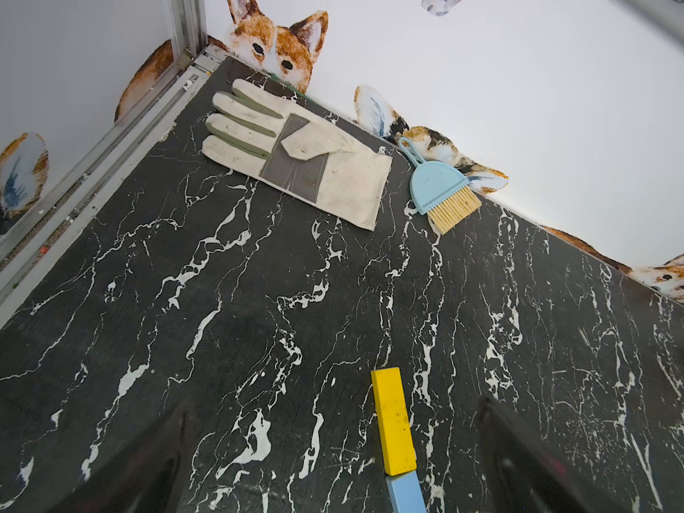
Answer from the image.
The side-to-side move that centers the gripper on the yellow bar at <388, 393> is 2.1 in to the right.
From the fingertips, the distance to the light blue block at <403, 486> comes to 9.8 in.
With respect to the gripper tips, the lateral displacement of the work glove at <269, 138> is 3.7 in to the left.
In the wrist camera frame, the gripper points at the work glove at <269, 138> by going up.
The z-distance from the camera to the work glove at <269, 138> is 15.2 in.
